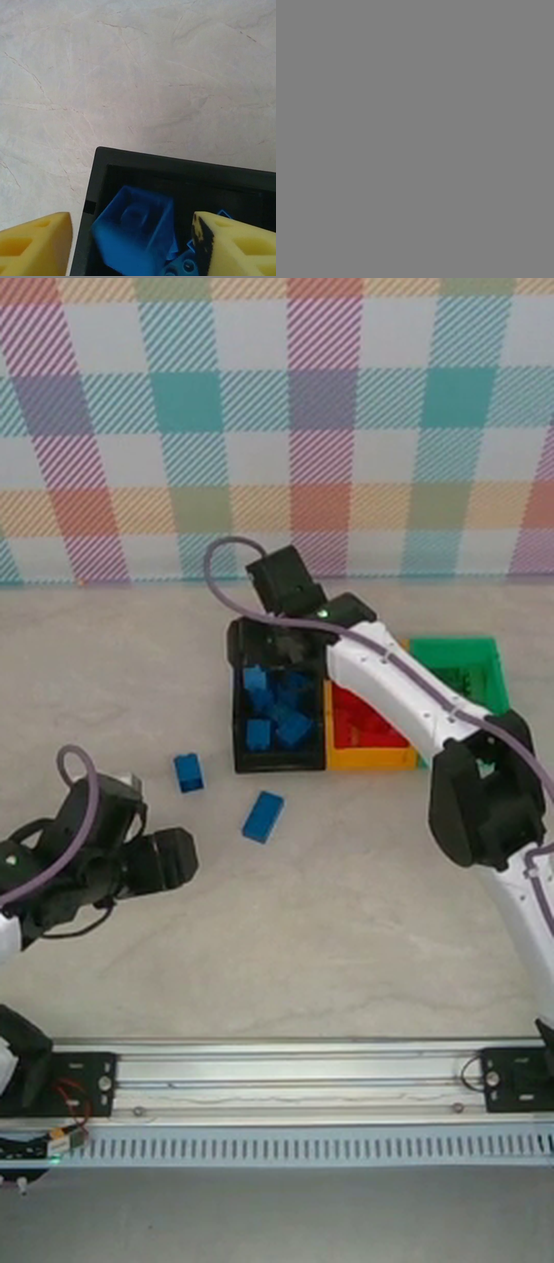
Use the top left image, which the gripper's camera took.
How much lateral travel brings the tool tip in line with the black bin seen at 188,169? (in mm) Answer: right by 30
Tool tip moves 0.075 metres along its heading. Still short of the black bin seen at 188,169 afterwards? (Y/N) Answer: N
